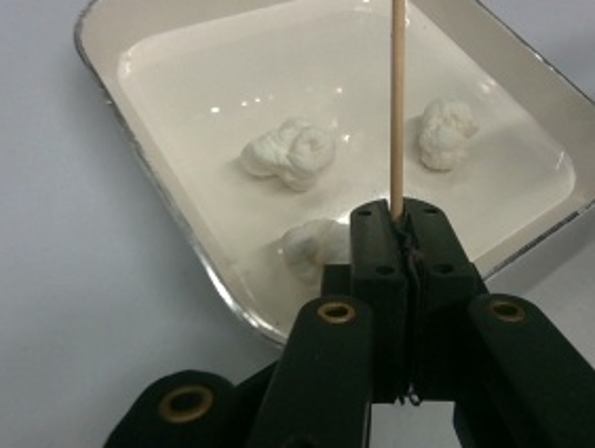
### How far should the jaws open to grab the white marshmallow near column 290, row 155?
Approximately 0.9 inches.

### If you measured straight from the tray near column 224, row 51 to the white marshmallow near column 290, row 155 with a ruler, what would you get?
It's about 2.3 inches.

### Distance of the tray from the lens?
About 6.9 inches from the camera.

